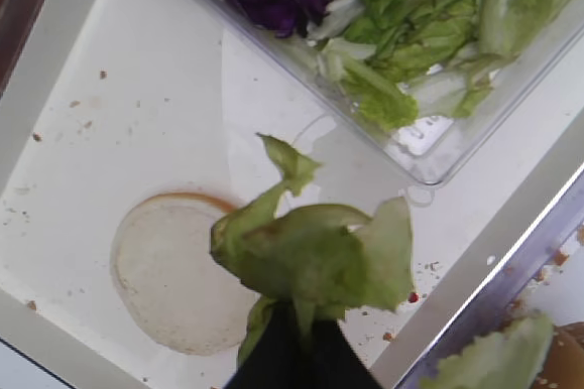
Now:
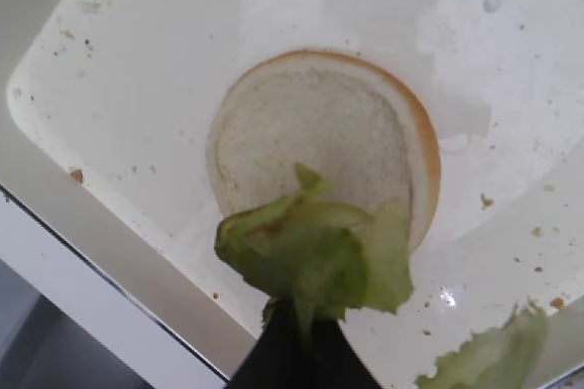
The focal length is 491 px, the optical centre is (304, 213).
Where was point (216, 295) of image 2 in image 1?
[145, 379]
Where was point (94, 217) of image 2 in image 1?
[44, 334]
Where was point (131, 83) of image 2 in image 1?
[57, 234]
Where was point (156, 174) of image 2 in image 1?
[85, 294]
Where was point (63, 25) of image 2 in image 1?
[7, 205]
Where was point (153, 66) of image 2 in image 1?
[70, 220]
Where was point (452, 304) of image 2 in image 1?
hidden
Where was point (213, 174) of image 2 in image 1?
[118, 287]
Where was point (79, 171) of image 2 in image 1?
[32, 302]
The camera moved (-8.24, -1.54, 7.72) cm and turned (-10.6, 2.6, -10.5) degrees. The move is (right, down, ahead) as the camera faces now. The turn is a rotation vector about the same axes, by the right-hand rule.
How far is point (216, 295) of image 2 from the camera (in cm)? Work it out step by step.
Same point in image 1: (145, 379)
Lens distortion: small
With the camera's turn undone = (145, 379) rotated by (10.6, -2.6, 10.5) degrees = (108, 253)
Shift in x = 108 - 216 = -108 px
Pixels from centre = 108 - 304 = -196 px
Depth = (focal length × move right - pixels from centre × move ahead) / shift = (491 × (-8.24) - (-196) × 7.72) / (-108) = (-4045.84 - (-1513.12)) / (-108) = -2532.72 / (-108) = 23.5 cm
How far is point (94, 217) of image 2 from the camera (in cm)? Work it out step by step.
Same point in image 1: (44, 334)
Lens distortion: small
With the camera's turn undone = (44, 334) rotated by (10.6, -2.6, 10.5) degrees = (10, 192)
Shift in x = 10 - 94 = -84 px
Pixels from centre = 10 - 304 = -294 px
Depth = (focal length × move right - pixels from centre × move ahead) / shift = (491 × (-8.24) - (-294) × 7.72) / (-84) = (-4045.84 - (-2269.68)) / (-84) = -1776.16 / (-84) = 21.1 cm
